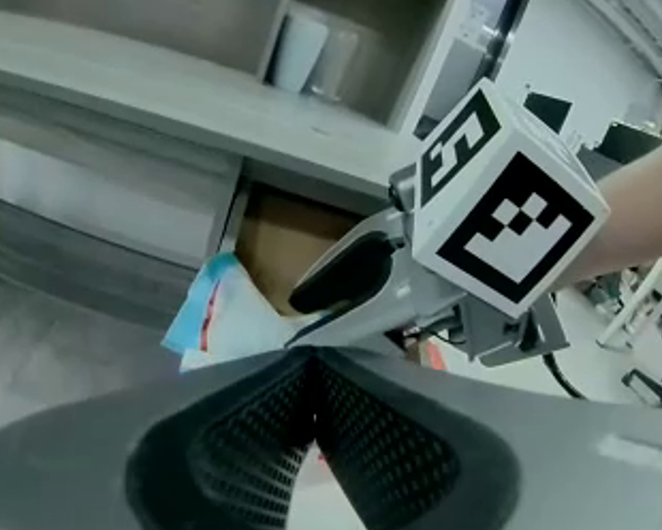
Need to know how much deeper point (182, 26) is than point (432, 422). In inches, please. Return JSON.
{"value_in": 15.7}
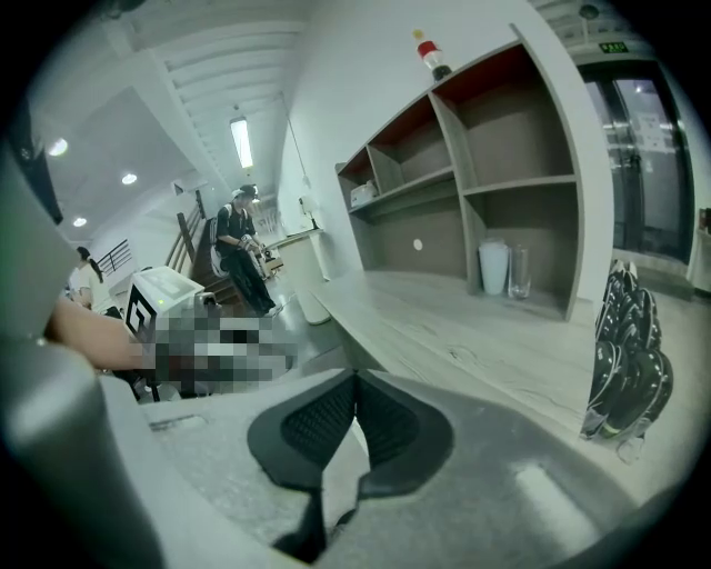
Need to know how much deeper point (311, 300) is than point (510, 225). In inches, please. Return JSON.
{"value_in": 40.8}
